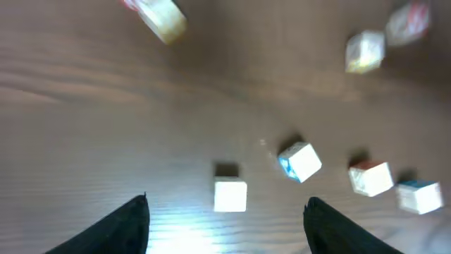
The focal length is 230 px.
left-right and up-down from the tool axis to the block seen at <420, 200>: 0.238 meters right, 0.131 meters down.
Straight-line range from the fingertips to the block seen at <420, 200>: 0.306 meters.
